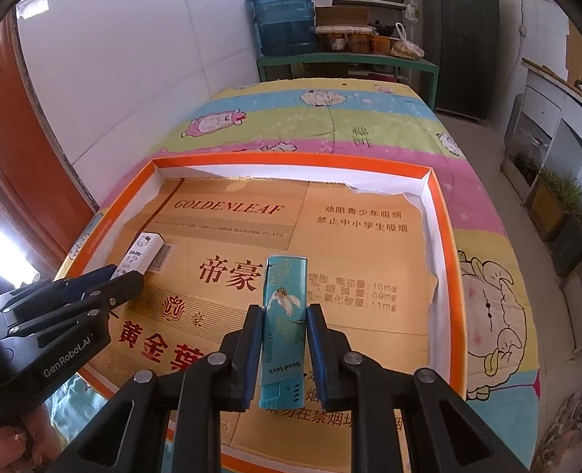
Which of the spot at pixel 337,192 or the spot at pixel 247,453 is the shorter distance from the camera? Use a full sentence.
For the spot at pixel 337,192 versus the spot at pixel 247,453, closer to the camera is the spot at pixel 247,453.
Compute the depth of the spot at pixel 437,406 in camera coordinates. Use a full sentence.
Seen from the camera, the spot at pixel 437,406 lies at a depth of 46 mm.
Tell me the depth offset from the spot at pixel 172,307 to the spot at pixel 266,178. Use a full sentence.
Compared with the spot at pixel 172,307, the spot at pixel 266,178 is farther from the lens by 83 mm.
